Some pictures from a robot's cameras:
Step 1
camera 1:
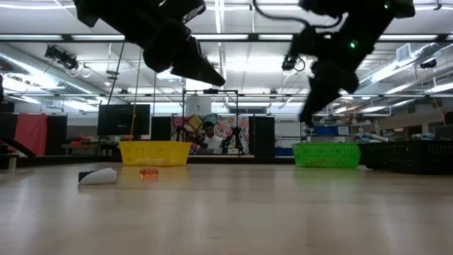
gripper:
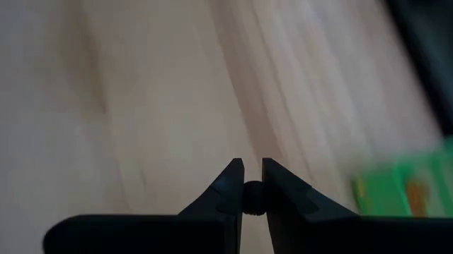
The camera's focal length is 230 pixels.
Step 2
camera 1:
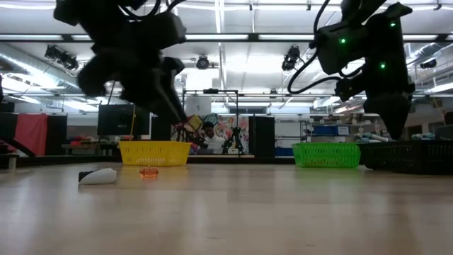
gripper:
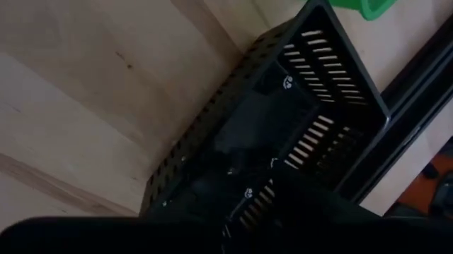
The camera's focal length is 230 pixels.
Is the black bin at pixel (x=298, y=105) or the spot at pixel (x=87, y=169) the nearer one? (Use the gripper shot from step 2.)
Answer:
The spot at pixel (x=87, y=169)
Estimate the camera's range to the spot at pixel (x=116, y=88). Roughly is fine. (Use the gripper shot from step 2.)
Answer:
129 mm
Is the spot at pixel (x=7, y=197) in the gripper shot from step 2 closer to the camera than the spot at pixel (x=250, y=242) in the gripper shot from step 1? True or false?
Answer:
True
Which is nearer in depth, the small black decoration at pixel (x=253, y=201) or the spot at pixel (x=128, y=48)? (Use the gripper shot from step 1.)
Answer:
The small black decoration at pixel (x=253, y=201)
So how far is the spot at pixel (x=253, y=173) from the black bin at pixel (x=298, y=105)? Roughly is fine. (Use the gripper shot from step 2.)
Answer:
63 mm
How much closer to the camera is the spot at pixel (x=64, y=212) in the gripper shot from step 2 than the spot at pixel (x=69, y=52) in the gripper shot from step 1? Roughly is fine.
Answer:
41 mm
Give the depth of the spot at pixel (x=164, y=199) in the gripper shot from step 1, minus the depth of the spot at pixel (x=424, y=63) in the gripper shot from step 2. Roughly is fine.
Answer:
-46 mm
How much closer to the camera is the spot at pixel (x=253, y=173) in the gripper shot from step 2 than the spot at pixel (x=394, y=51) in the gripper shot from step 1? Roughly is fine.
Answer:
145 mm
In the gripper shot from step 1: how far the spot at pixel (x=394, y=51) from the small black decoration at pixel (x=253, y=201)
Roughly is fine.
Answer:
358 mm
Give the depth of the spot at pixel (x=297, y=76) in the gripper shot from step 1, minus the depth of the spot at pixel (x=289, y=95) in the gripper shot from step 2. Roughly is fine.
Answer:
80 mm
